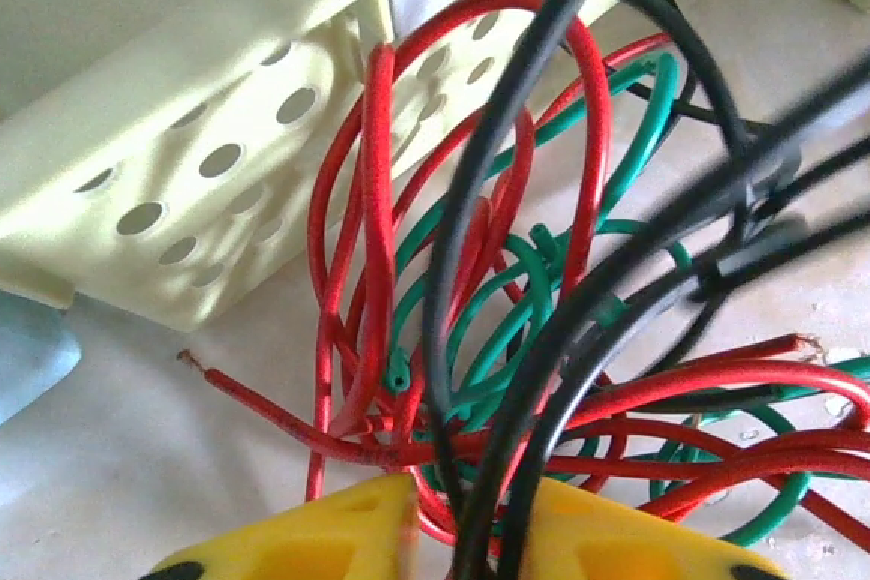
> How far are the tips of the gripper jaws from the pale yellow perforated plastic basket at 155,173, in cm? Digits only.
6.7
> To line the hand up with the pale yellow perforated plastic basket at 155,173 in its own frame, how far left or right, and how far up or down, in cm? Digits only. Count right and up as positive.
[-4.3, 5.1]
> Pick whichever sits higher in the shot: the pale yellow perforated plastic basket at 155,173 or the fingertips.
the pale yellow perforated plastic basket at 155,173
